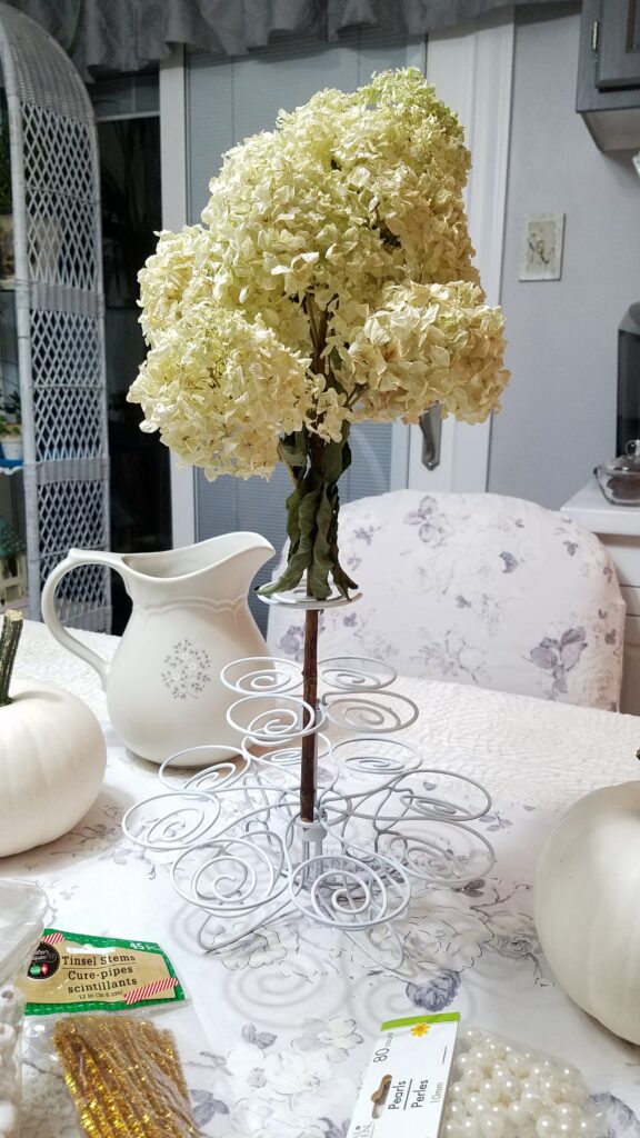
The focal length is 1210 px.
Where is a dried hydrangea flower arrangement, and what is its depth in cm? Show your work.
Position in the image: (322, 307)
Endpoints: (306, 808), (397, 75)
Size in the image = sqrt((397 - 306)^2 + (808 - 75)^2) = 739 px
Real size ≈ 45.4 cm
Depth = focal length * real size / size in the image = 1210 * 45.4 / 739 = 74.3 cm
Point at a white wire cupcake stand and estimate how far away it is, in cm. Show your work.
Position in the image: (352, 809)
Endpoints: (123, 822), (489, 796)
Size in the image = sqrt((489 - 123)^2 + (822 - 796)^2) = 367 px
Real size ≈ 27.9 cm
Depth = focal length * real size / size in the image = 1210 * 27.9 / 367 = 92.0 cm
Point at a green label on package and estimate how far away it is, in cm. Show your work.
Position in the image: (97, 976)
Endpoints: (20, 980), (177, 977)
Size in the image = sqrt((177 - 20)^2 + (980 - 977)^2) = 157 px
Real size ≈ 9.7 cm
Depth = focal length * real size / size in the image = 1210 * 9.7 / 157 = 74.8 cm
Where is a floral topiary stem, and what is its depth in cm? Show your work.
Position in the image: (311, 700)
Endpoints: (307, 820), (311, 609)
Size in the image = sqrt((311 - 307)^2 + (820 - 609)^2) = 211 px
Real size ≈ 15.0 cm
Depth = focal length * real size / size in the image = 1210 * 15.0 / 211 = 86.0 cm
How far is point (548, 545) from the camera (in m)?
1.51
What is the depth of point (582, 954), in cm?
71.9
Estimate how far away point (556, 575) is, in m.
1.49
